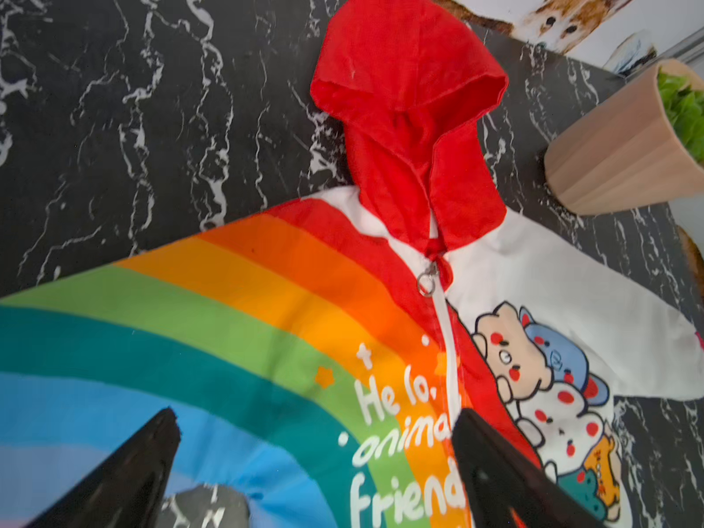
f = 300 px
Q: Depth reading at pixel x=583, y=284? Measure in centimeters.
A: 39 cm
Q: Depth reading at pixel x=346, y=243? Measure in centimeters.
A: 26 cm
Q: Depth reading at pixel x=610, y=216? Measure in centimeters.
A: 46 cm
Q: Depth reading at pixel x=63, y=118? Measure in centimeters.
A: 20 cm
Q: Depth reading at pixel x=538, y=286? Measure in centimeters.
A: 35 cm
